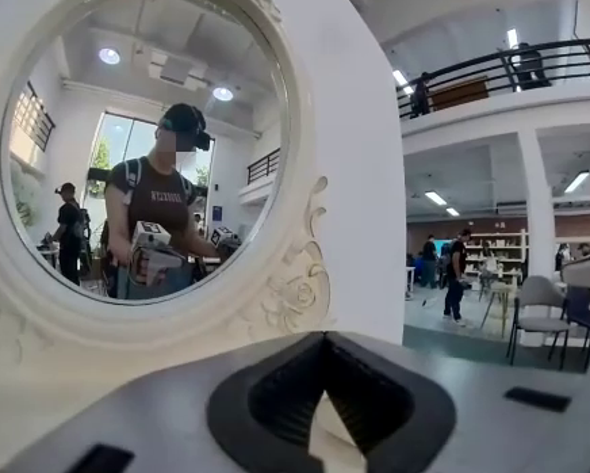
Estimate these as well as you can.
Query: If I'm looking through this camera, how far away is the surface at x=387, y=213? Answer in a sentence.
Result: From the viewpoint of this photo, the surface at x=387, y=213 is 0.685 m away.
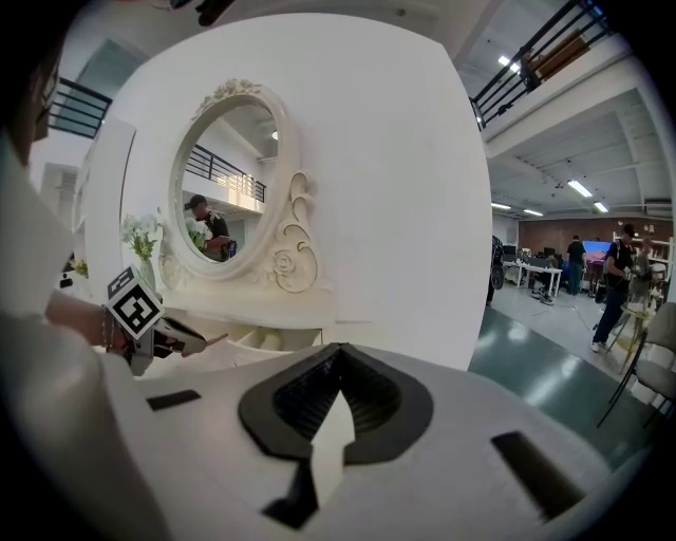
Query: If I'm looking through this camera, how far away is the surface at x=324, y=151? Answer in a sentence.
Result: From the viewpoint of this photo, the surface at x=324, y=151 is 0.382 m away.
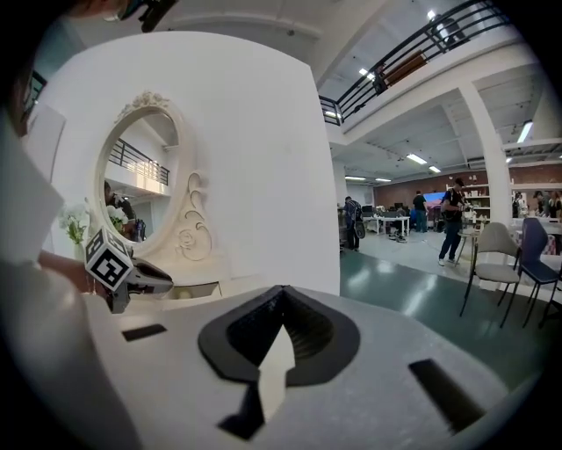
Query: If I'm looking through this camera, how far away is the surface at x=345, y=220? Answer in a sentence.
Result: From the viewpoint of this photo, the surface at x=345, y=220 is 3.464 m away.
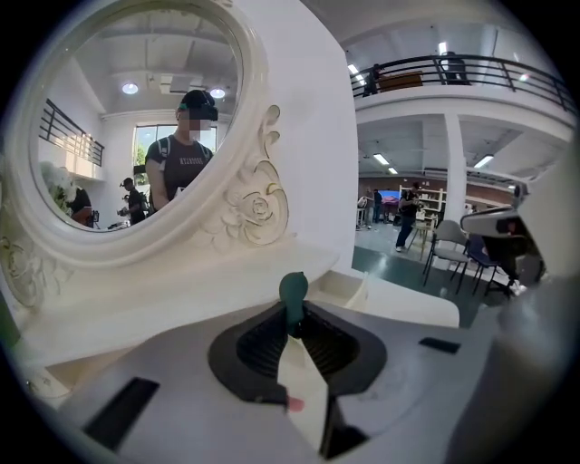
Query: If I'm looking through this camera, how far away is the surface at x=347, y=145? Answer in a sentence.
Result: From the viewpoint of this photo, the surface at x=347, y=145 is 0.557 m away.
